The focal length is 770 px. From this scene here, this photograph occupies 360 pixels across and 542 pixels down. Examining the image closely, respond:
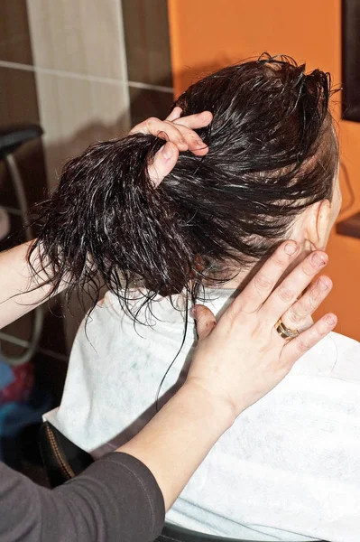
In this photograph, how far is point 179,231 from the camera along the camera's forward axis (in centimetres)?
117

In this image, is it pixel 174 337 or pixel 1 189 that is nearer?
pixel 174 337

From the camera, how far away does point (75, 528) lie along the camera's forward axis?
886 millimetres

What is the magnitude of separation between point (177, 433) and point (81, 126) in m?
1.68

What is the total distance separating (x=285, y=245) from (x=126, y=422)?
57 centimetres

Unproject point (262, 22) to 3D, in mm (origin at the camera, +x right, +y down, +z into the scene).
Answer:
(198, -600, 1871)

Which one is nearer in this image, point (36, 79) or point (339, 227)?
point (339, 227)

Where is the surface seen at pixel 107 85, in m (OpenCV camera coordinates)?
(-0.22, -0.56, 2.36)

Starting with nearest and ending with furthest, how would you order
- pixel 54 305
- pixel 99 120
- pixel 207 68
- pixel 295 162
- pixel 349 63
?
pixel 295 162 → pixel 349 63 → pixel 207 68 → pixel 99 120 → pixel 54 305

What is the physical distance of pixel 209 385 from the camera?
1050 mm

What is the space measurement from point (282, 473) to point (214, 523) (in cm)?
20

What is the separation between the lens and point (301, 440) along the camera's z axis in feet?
4.12

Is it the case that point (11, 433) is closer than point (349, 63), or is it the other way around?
point (349, 63)

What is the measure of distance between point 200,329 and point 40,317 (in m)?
1.82

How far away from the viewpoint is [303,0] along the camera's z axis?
1775 millimetres

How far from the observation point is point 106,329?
59.8 inches

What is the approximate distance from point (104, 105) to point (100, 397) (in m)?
1.19

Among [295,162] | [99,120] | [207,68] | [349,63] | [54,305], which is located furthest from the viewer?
[54,305]

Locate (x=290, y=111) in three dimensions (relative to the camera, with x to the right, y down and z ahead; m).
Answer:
(0.17, -0.25, 1.21)

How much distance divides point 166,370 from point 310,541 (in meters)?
0.38

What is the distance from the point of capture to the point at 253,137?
120cm

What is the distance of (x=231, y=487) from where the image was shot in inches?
51.6

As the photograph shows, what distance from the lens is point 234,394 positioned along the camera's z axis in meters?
1.06
